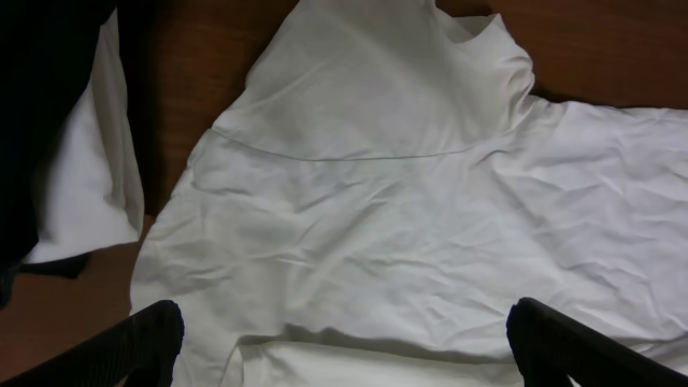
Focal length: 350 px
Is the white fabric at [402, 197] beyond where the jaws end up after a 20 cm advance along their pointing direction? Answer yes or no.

No

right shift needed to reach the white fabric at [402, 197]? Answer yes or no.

Yes

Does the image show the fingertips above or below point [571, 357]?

Above

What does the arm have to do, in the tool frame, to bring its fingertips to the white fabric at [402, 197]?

Right by 4.0 cm, down by 3.9 cm, forward by 15.2 cm

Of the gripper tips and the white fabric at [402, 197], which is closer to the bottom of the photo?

The gripper tips

